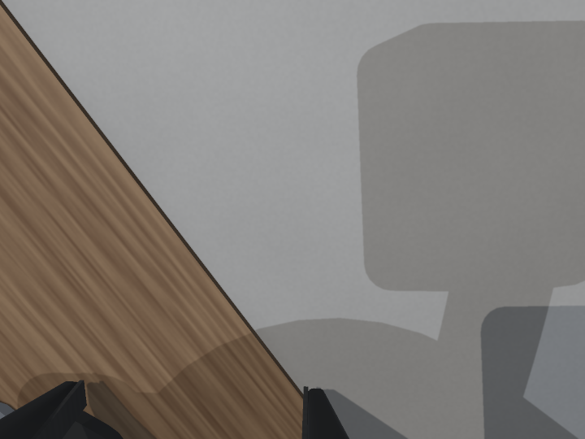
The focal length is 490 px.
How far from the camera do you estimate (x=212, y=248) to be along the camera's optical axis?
0.291ft

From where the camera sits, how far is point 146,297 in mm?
90

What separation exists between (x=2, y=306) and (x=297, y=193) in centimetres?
6.1

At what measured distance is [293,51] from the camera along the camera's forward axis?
79mm

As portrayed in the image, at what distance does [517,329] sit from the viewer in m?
0.089

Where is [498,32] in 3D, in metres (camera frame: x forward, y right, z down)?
(0.077, 0.033, -0.030)

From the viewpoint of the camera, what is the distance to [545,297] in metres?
0.087

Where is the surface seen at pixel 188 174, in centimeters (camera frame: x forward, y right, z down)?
(8.6, -1.8, -0.8)

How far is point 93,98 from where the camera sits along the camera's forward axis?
0.083 m

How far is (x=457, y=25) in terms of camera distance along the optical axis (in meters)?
0.077

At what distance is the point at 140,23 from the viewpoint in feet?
0.261

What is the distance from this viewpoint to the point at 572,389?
9.2cm

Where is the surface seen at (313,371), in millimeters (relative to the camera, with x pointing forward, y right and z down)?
(94, 4, 29)
